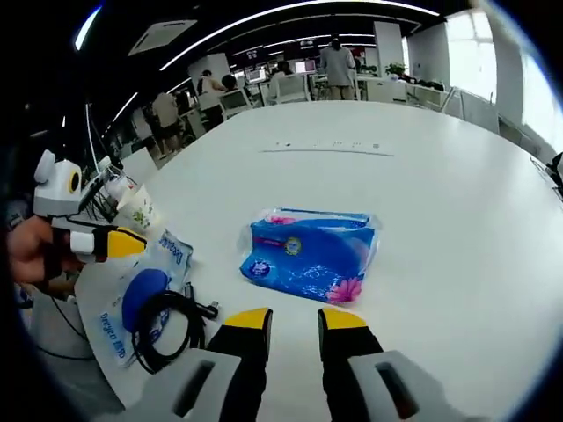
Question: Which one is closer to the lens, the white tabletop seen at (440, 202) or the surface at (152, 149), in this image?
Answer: The white tabletop seen at (440, 202).

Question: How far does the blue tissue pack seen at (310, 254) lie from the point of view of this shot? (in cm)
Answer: 19.1 cm.

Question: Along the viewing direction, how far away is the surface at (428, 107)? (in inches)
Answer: 57.1 in.

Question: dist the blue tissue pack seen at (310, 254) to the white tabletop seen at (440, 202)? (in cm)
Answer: 21.5 cm.

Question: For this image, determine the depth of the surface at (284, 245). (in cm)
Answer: 20.1 cm.

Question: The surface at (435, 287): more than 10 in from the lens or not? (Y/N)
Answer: N.

